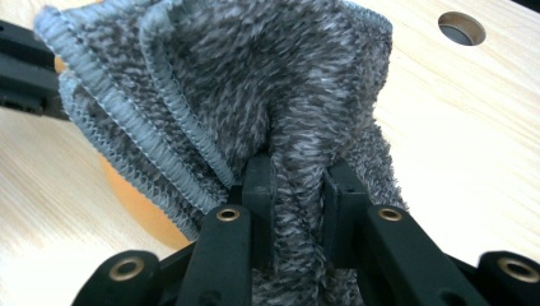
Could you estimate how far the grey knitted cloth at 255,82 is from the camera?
9.0 centimetres.
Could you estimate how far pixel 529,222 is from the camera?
20.4 centimetres.
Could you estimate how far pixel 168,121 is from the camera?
8.2 centimetres.
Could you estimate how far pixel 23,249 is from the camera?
17.1 centimetres.
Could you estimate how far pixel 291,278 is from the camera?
8.9 centimetres.
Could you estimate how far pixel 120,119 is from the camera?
7.4 centimetres.
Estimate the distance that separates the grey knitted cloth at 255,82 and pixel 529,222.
23.9 centimetres.
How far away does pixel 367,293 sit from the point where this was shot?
7.3 centimetres.
